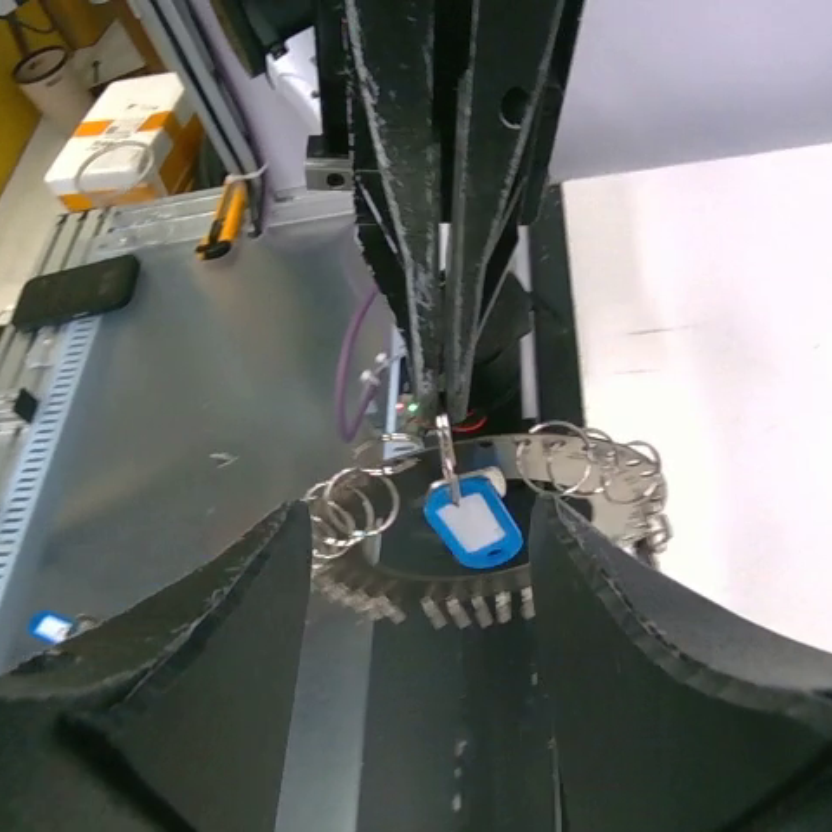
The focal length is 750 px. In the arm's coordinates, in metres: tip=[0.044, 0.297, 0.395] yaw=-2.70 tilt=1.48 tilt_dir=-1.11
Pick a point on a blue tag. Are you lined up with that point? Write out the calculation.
Blue tag: at (477, 529)
Where the gripper would land if it went straight down: (571, 794)
Error right in the picture ≈ 0.001 m
Error up in the picture ≈ 0.024 m
Picture right, in the arm's axes = (cos(yaw), sin(yaw)) = (cos(-2.70), sin(-2.70)) = (-0.904, -0.427)
Picture up, in the arm's axes = (-sin(yaw), cos(yaw)) = (0.427, -0.904)
Move = error right · picture right + error up · picture up = 0.001 · (-0.904, -0.427) + 0.024 · (0.427, -0.904) = (0.009, -0.022) m
Goal = tip + move = (0.044, 0.297) + (0.009, -0.022) = (0.053, 0.275) m
Distance to move = √(0.009² + (-0.022)²) = 0.024 m
Lined up (within 0.02 m)? 0.024 ≥ 0.02, so no
